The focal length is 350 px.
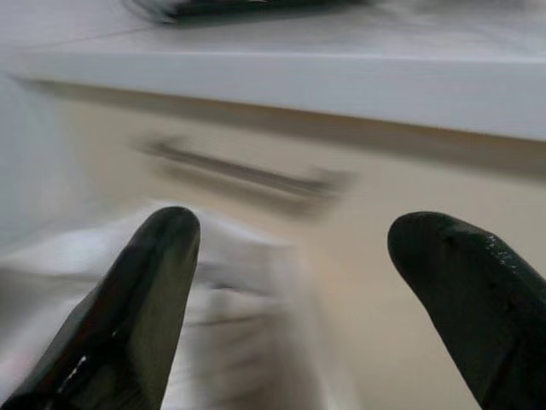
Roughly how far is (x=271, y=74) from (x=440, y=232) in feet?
0.52

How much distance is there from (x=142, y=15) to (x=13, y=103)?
0.756ft

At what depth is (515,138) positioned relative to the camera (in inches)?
6.05

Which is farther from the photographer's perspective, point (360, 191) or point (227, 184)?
point (227, 184)

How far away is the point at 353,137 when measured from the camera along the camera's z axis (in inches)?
7.98

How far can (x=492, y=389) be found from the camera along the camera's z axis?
0.07 meters

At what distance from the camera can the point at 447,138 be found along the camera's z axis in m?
0.17

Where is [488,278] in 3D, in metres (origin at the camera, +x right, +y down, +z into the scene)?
(0.042, 0.015, 0.067)

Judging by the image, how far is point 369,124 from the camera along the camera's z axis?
0.19 metres

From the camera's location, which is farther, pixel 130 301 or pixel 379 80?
pixel 379 80

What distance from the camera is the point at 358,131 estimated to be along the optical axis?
199mm

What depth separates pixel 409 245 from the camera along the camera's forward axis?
9.4 centimetres

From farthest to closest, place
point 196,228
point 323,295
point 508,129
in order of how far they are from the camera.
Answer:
1. point 323,295
2. point 508,129
3. point 196,228

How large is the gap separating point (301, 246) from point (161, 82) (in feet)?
0.57

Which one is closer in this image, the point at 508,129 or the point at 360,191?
the point at 508,129

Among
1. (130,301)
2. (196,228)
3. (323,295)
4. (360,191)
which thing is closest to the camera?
(130,301)

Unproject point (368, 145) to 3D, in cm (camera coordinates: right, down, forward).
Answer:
(5.5, -3.4, 20.0)

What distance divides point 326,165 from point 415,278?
13.9 cm

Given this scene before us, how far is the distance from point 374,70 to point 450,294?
12.8 cm

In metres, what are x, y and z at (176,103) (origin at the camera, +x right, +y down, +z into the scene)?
(-0.083, -0.084, 0.288)

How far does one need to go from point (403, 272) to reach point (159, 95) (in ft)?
0.87

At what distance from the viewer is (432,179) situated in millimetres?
187

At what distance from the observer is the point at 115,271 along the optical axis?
6.8 centimetres
